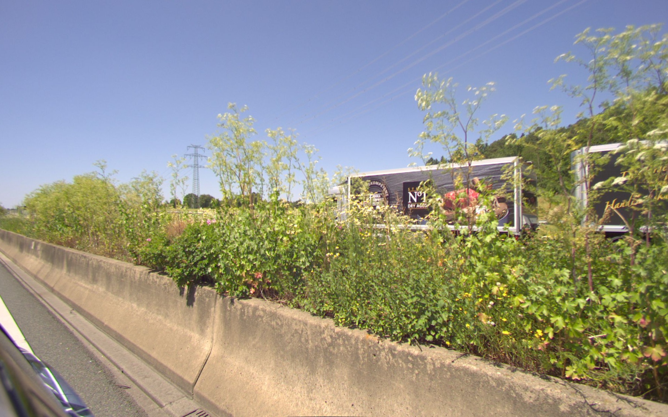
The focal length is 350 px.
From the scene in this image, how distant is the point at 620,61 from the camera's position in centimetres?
188

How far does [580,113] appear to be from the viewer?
1642mm

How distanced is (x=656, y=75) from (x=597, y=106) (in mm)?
260

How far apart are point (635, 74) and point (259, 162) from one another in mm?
2856

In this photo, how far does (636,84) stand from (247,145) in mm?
2905

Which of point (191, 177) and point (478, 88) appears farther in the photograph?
point (191, 177)

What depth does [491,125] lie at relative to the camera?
2478 mm

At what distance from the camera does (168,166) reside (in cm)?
380

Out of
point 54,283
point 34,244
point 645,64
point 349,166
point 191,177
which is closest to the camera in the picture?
point 645,64

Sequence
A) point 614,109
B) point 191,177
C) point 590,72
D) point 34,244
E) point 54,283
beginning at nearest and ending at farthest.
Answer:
1. point 614,109
2. point 590,72
3. point 191,177
4. point 54,283
5. point 34,244

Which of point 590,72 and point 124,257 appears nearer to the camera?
point 590,72

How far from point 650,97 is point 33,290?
32.0 feet

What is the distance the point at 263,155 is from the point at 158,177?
5030 millimetres

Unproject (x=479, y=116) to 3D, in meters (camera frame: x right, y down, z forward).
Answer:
(1.05, -0.61, 2.41)

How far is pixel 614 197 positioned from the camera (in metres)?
1.56

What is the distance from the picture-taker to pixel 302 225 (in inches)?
115

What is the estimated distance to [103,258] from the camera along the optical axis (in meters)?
5.49

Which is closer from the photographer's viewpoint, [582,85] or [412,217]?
[582,85]

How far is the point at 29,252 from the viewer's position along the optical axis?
1010 cm

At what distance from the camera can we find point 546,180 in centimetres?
176

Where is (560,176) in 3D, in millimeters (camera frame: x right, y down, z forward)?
(1142, -146, 1710)

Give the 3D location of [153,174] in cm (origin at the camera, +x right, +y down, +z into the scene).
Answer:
(-394, -72, 782)

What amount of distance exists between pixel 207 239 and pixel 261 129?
3.96ft
